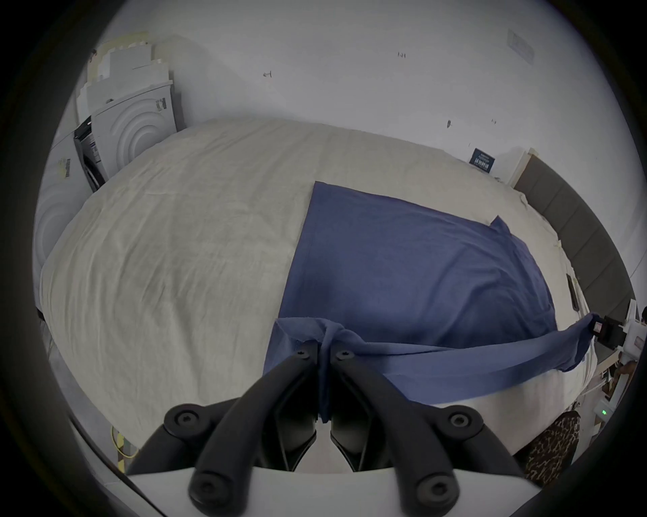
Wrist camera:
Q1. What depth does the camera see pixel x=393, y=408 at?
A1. Somewhere near 5 centimeters.

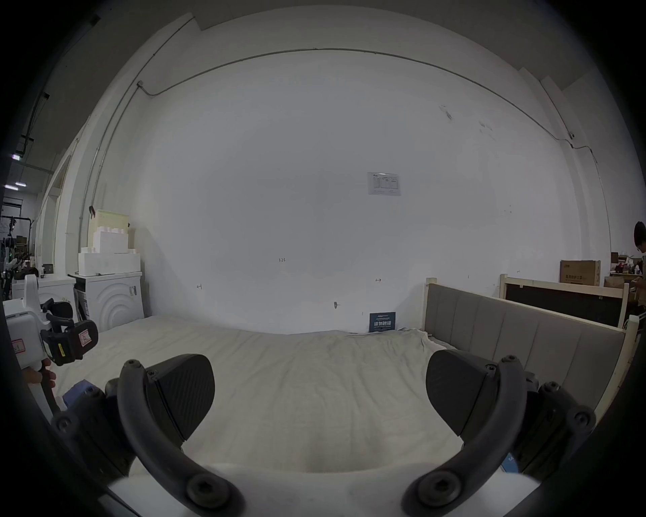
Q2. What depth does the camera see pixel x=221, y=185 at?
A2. Somewhere near 121 centimeters.

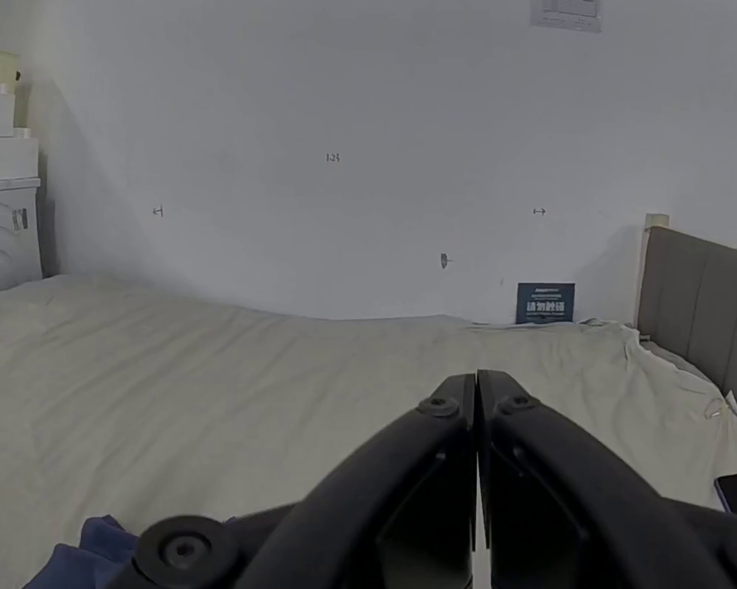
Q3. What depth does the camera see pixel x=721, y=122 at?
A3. Somewhere near 91 centimeters.

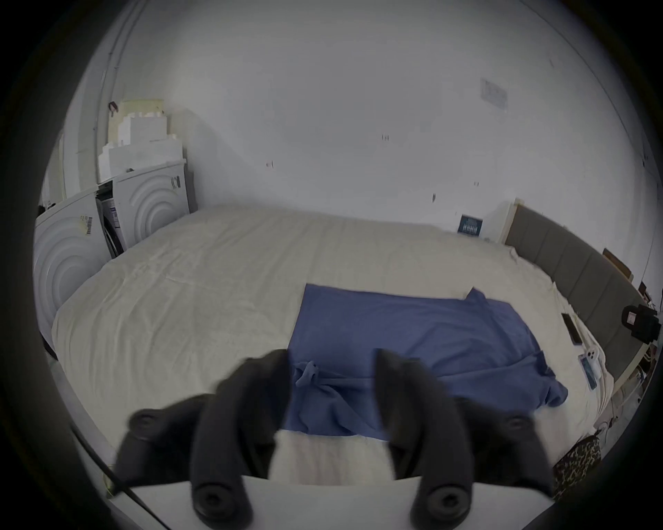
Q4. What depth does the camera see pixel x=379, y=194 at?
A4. Somewhere near 106 centimeters.

